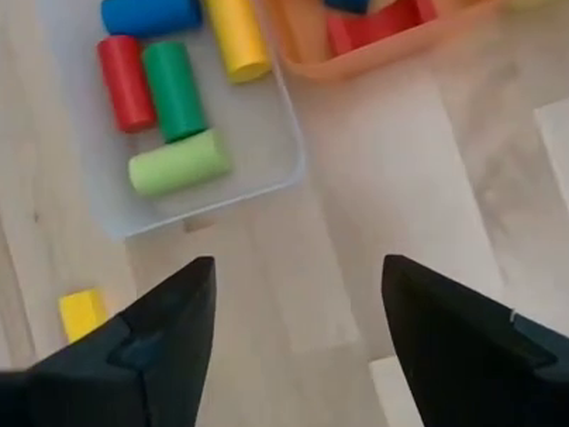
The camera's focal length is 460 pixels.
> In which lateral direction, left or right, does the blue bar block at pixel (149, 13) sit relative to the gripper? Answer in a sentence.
Measured against the claw, the blue bar block at pixel (149, 13) lies left.
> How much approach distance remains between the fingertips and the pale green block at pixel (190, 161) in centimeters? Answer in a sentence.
The forward offset of the pale green block at pixel (190, 161) from the gripper's fingertips along the gripper's axis is 18.3 cm.
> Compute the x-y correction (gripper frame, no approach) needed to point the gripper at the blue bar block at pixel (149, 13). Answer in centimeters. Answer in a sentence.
In the gripper frame, pointing the fingers straight at the blue bar block at pixel (149, 13) calls for a shift of 8.1 cm left and 6.9 cm up.
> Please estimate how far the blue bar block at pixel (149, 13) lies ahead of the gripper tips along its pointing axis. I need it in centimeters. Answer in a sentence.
The forward offset of the blue bar block at pixel (149, 13) from the gripper's fingertips along the gripper's axis is 22.1 cm.
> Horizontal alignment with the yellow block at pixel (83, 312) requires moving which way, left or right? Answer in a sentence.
Aligning the TCP with the yellow block at pixel (83, 312) requires a shift to the left.
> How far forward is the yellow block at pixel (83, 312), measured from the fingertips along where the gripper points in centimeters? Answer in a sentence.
Along the tool axis, the yellow block at pixel (83, 312) sits beyond the tool tip by 17.5 cm.
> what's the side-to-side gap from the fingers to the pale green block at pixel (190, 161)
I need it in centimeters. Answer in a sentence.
The left-right offset of the pale green block at pixel (190, 161) with respect to the end effector is 5.4 cm left.
